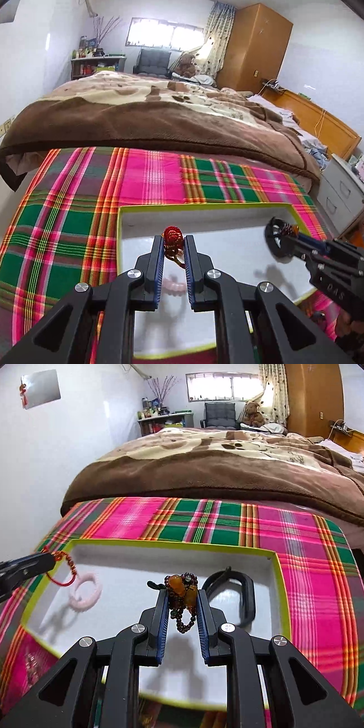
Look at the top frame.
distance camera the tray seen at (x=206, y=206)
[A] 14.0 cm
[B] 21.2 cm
B
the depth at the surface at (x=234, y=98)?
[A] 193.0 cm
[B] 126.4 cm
B
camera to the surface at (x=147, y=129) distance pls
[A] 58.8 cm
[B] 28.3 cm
A
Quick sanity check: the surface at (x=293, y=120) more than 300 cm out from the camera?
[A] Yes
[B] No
B
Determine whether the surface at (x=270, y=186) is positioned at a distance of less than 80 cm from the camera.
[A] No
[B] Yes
B
